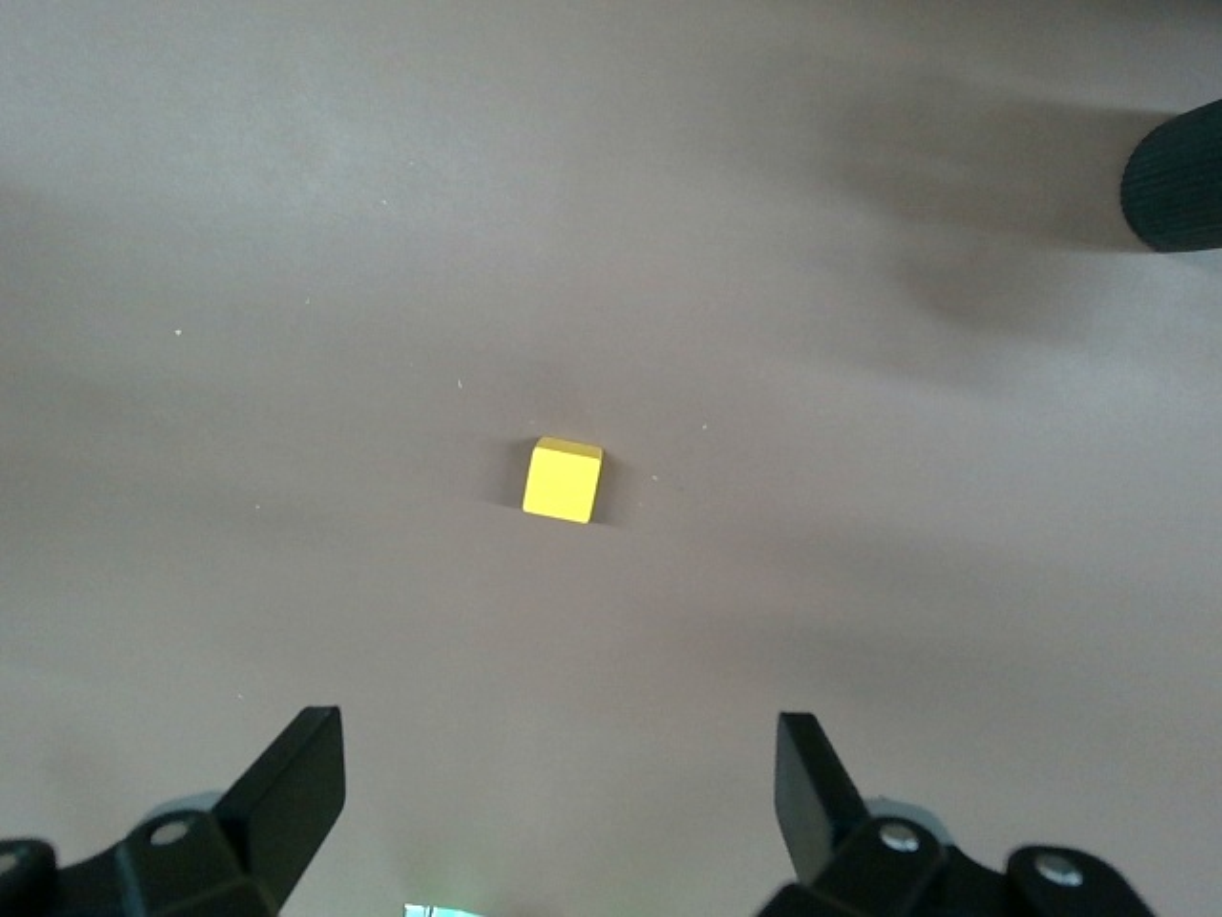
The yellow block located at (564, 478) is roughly 5.6 centimetres across.
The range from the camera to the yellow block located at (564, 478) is 53.9 centimetres.
